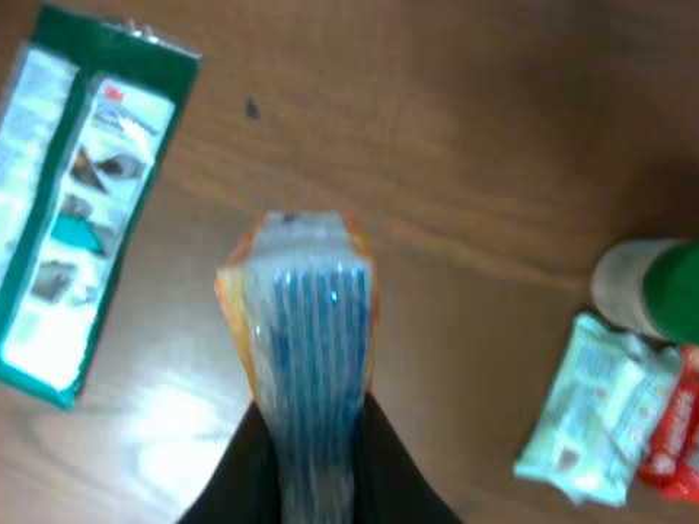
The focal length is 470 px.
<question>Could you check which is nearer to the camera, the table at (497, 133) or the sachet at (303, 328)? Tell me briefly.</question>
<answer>Closer: the sachet</answer>
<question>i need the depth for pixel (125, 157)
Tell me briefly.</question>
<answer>Around 349 mm.</answer>
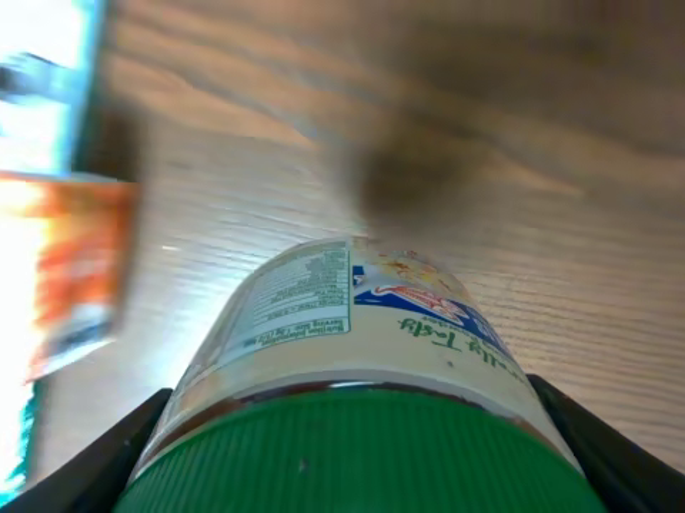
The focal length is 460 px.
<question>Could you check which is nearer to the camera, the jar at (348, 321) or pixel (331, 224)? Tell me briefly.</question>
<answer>Closer: the jar at (348, 321)</answer>
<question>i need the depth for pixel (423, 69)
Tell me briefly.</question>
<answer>Around 175 mm.</answer>
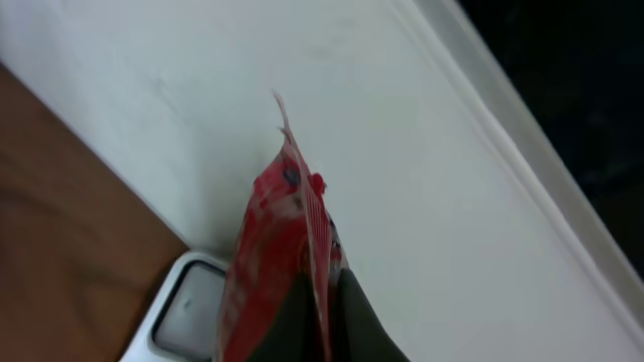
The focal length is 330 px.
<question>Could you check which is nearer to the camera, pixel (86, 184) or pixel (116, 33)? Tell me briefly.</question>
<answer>Closer: pixel (116, 33)</answer>
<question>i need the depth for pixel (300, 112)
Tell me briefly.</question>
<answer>Around 275 mm.</answer>
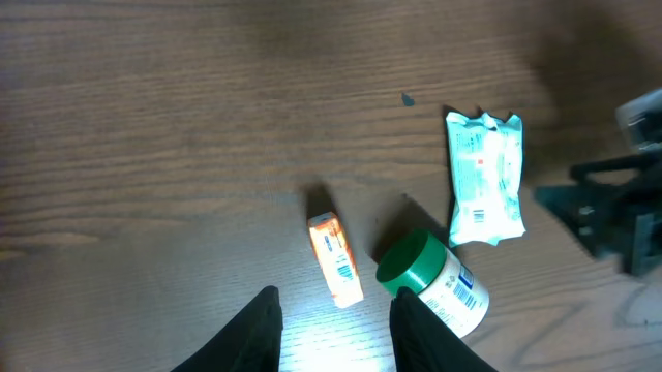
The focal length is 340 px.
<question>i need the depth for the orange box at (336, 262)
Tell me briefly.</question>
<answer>Around 280 mm.</answer>
